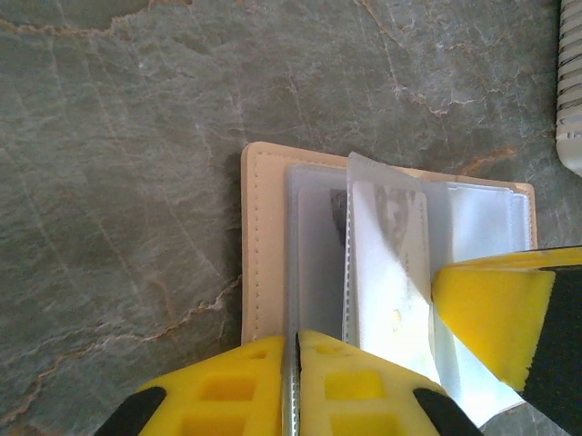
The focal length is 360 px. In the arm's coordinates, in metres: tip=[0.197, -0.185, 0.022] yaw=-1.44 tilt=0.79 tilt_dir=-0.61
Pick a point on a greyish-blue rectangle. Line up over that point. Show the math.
Greyish-blue rectangle: pixel (314, 263)
Where the gripper would land: (265, 340)
Offset right in the picture ≈ 0.014 m
Offset up in the picture ≈ 0.022 m
Picture right, in the arm's axes = (cos(yaw), sin(yaw)) = (cos(-1.44), sin(-1.44)) = (0.130, -0.991)
Picture up, in the arm's axes = (-sin(yaw), cos(yaw)) = (0.991, 0.130)
Move = offset right · picture right + offset up · picture up = 0.014 · (0.130, -0.991) + 0.022 · (0.991, 0.130) = (0.024, -0.011) m
Target = tip + move = (0.197, -0.185) + (0.024, -0.011) = (0.221, -0.196) m
Length of the move = √(0.024² + (-0.011)²) = 0.026 m
Lined up before the move (within 0.02 m)? 0.026 ≥ 0.02, so no
